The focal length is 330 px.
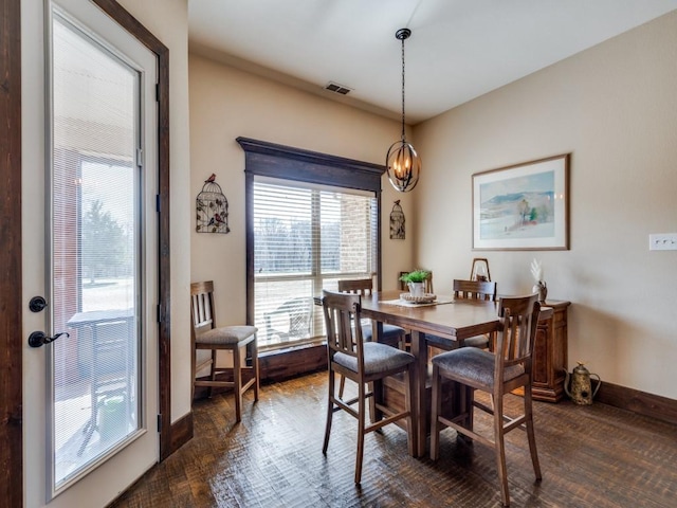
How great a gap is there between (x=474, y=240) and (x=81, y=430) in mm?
3767

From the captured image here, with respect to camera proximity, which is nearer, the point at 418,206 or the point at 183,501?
the point at 183,501

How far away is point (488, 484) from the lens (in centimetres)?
180

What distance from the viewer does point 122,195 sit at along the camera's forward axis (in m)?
1.78

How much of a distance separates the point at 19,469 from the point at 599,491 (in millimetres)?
2693

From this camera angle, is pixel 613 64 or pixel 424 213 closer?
pixel 613 64

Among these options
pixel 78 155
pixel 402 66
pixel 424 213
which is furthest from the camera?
pixel 424 213

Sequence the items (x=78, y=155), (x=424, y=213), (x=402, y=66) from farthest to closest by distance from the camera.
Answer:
(x=424, y=213) > (x=402, y=66) > (x=78, y=155)

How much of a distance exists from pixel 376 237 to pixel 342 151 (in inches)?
45.1

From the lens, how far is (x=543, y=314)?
7.02 ft

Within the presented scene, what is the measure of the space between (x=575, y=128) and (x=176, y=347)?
3803mm

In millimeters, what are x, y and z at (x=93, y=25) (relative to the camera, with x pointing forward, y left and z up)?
(1569, 1180, 1099)

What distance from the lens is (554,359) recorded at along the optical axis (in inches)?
113

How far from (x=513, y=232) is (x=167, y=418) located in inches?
137

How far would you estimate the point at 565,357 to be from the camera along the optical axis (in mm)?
3031

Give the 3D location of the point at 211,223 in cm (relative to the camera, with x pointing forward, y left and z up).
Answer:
(300, 117, 28)

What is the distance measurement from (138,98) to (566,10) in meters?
3.04

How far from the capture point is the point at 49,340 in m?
1.35

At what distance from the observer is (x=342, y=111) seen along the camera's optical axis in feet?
12.9

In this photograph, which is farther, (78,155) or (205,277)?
(205,277)

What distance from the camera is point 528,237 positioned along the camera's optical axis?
3332 mm

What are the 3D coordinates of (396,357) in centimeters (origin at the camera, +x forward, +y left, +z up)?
(204, -36, -65)

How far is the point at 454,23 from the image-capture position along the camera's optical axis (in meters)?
2.57
